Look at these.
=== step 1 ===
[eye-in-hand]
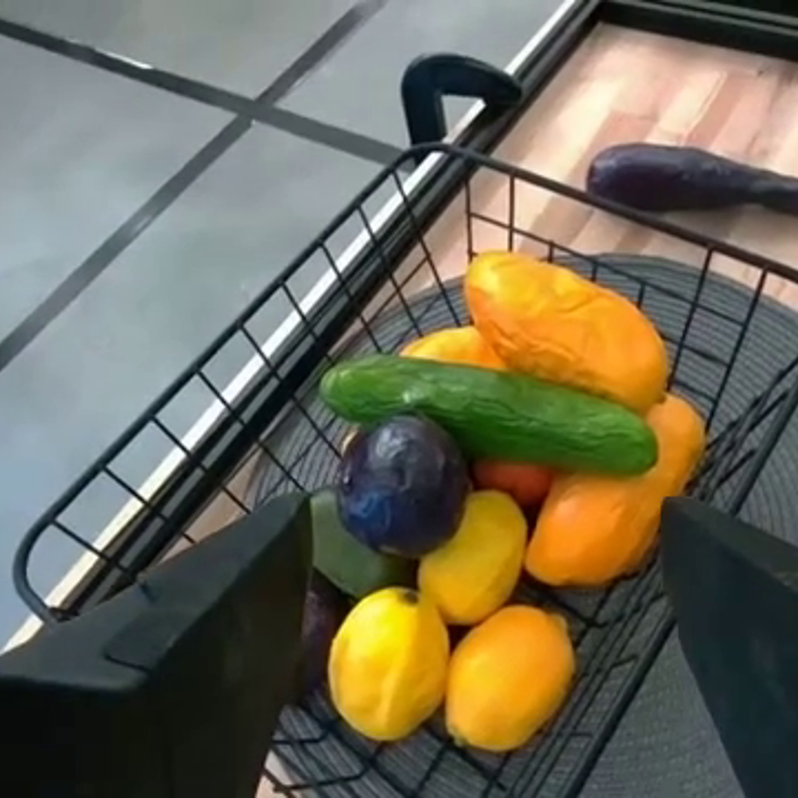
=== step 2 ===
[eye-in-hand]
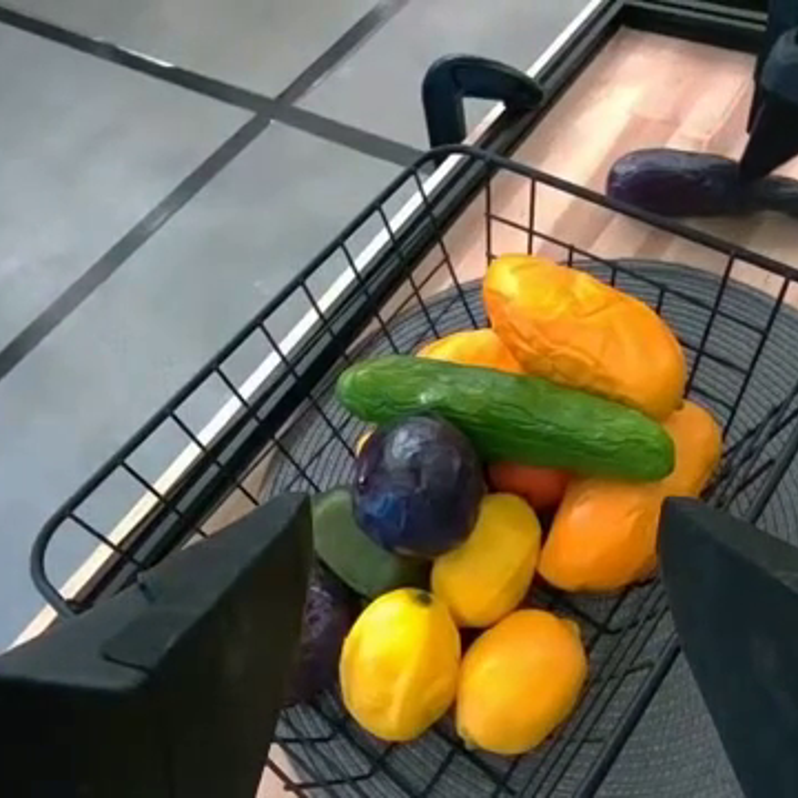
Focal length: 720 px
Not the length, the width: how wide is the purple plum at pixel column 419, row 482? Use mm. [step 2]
Roughly 58 mm.

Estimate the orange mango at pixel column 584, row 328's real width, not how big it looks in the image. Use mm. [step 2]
Roughly 48 mm.

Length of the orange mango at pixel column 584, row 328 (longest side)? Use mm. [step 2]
Roughly 98 mm.

